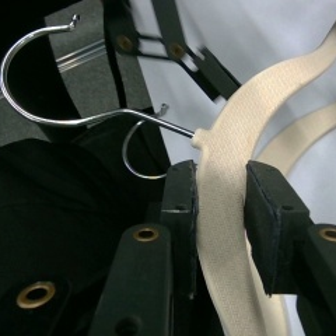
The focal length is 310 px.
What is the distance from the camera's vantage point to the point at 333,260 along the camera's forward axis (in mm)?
55

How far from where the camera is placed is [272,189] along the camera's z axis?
76 mm

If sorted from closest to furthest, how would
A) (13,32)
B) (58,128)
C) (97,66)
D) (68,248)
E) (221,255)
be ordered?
(221,255) < (68,248) < (13,32) < (58,128) < (97,66)

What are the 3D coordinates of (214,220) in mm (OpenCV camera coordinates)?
(14, 15, 89)

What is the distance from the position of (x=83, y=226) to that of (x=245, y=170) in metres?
0.148

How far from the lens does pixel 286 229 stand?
6.6 cm

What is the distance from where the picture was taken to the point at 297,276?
6.8cm

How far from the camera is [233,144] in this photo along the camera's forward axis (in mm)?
95

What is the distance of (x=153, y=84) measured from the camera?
0.707ft

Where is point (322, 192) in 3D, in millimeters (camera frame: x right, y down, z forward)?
(78, 12, 146)

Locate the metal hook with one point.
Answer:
(68, 122)

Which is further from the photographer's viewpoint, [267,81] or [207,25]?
[207,25]

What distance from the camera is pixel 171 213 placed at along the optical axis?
0.072 meters

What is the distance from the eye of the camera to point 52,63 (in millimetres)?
411

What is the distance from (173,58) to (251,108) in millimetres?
51

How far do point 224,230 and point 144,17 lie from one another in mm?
220

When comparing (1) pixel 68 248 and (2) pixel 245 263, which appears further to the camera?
(1) pixel 68 248
